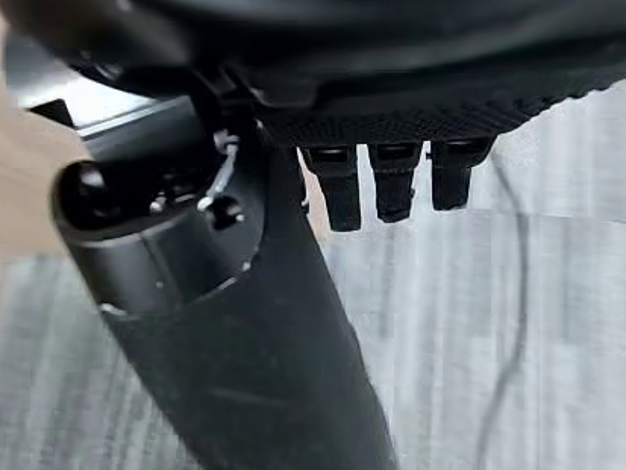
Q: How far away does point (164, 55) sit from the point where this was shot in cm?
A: 5.6
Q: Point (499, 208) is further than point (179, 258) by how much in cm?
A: 50.1
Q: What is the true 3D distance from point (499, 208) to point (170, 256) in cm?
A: 56.3
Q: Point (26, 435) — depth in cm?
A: 55.1
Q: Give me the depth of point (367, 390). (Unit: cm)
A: 9.8
